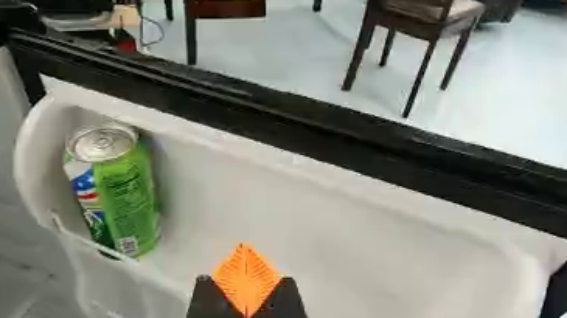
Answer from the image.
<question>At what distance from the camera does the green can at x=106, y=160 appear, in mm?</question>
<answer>285 mm</answer>
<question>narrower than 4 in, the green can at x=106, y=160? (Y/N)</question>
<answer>Y</answer>
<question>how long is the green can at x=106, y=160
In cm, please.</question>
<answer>12.1 cm</answer>
